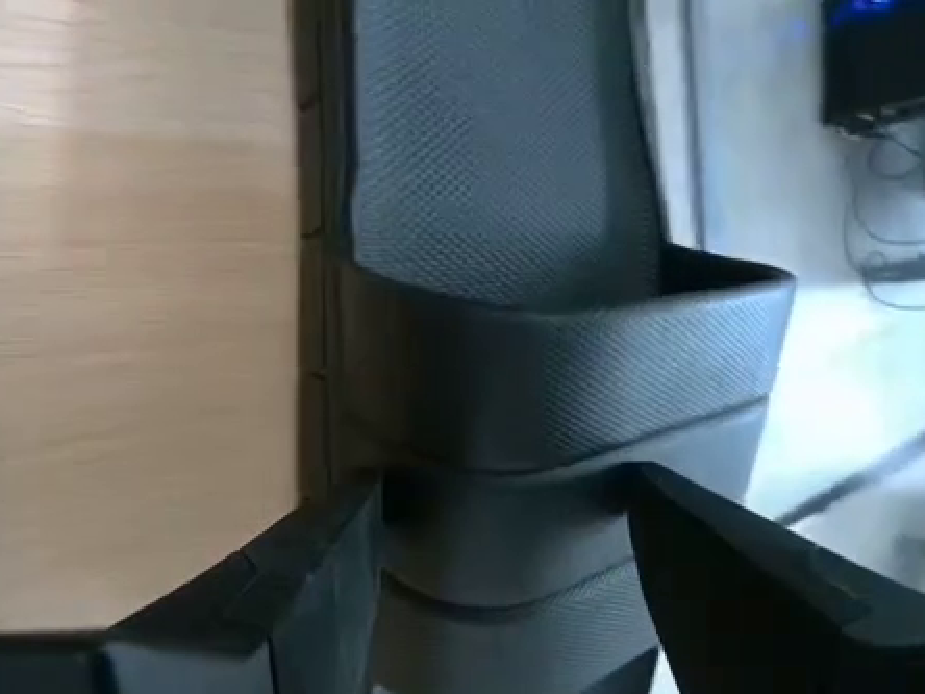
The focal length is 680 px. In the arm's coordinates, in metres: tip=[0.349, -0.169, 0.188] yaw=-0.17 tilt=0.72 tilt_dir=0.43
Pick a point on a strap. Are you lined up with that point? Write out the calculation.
Strap: pixel (501, 490)
Going straight down, the gripper lands at: (516, 492)
Offset right in the image: about -0.012 m
Offset up in the image: about 0.002 m
Image right, in the arm's axes = (cos(yaw), sin(yaw)) = (cos(-0.17), sin(-0.17)) = (0.986, -0.169)
Image up, in the arm's axes = (-sin(yaw), cos(yaw)) = (0.169, 0.986)
Move = offset right * image right + offset up * image up = -0.012 * (0.986, -0.169) + 0.002 * (0.169, 0.986) = (-0.011, 0.004) m
Goal = tip + move = (0.349, -0.169) + (-0.011, 0.004) = (0.338, -0.165) m
Length of the move = sqrt((-0.011)^2 + 0.004^2) = 0.012 m
Lined up (within 0.02 m)? 0.012 < 0.02, so yes
